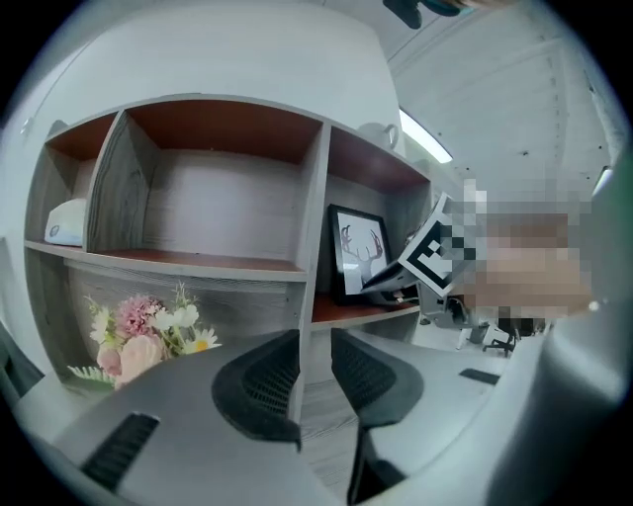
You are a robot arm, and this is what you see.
So how far away from us is point [345, 165] in this picture? about 27.2 centimeters
From the camera's point of view, which is nearer: point [276, 294] or point [184, 265]? point [184, 265]
Estimate the distance between the camera and point [317, 210]. about 17.3 centimeters
So how far away from us is point [344, 193] in this picture? about 33.4 centimeters
